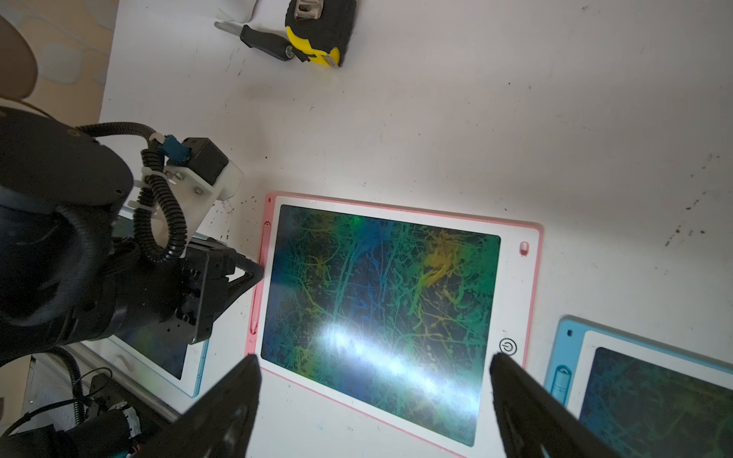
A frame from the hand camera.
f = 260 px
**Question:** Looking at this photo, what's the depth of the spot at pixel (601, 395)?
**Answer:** around 188 mm

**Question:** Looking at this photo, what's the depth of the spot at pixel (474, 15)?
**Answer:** around 237 mm

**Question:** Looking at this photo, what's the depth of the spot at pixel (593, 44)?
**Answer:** around 203 mm

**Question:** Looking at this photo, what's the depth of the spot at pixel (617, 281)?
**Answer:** around 190 mm

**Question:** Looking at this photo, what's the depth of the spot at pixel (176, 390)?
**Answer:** around 345 mm

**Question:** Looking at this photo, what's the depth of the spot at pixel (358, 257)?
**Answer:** around 260 mm

